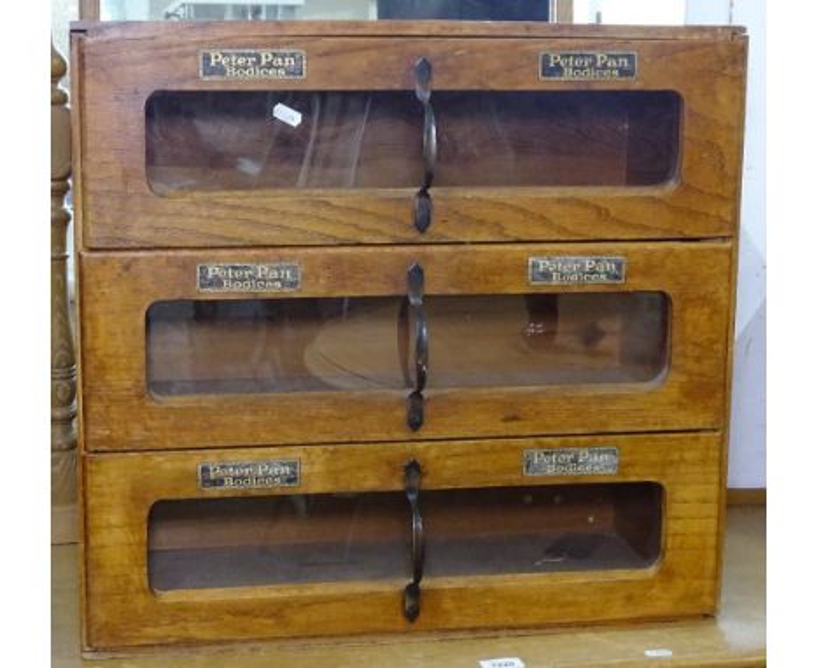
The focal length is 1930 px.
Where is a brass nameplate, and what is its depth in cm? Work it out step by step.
Position in the image: (252, 63)
Edges: (200, 63), (305, 63)
Span in pixels = 305 − 200 = 105 px
Real span ≈ 8.5 cm
Distance = focal length × real span ÷ span in pixels = 1930 × 8.5 ÷ 105 = 156.2 cm
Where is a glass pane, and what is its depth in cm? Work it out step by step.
Position in the image: (398, 139)
Edges: (151, 139), (676, 139)
Span in pixels = 676 − 151 = 525 px
Real span ≈ 44.5 cm
Distance = focal length × real span ÷ span in pixels = 1930 × 44.5 ÷ 525 = 163.6 cm
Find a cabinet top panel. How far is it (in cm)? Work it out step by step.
Position in the image: (403, 27)
Edges: (72, 27), (744, 32)
Span in pixels = √((744 − 72)² + (32 − 27)²) = 672 px
Real span ≈ 53.6 cm
Distance = focal length × real span ÷ span in pixels = 1930 × 53.6 ÷ 672 = 153.9 cm
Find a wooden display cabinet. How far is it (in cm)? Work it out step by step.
Position in the image: (399, 326)
Edges: (84, 404), (735, 242)
Span in pixels = √((735 − 84)² + (404 − 242)²) = 671 px
Real span ≈ 56.6 cm
Distance = focal length × real span ÷ span in pixels = 1930 × 56.6 ÷ 671 = 162.8 cm
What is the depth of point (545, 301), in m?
1.666
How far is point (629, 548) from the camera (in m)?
1.724
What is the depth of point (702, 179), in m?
1.630
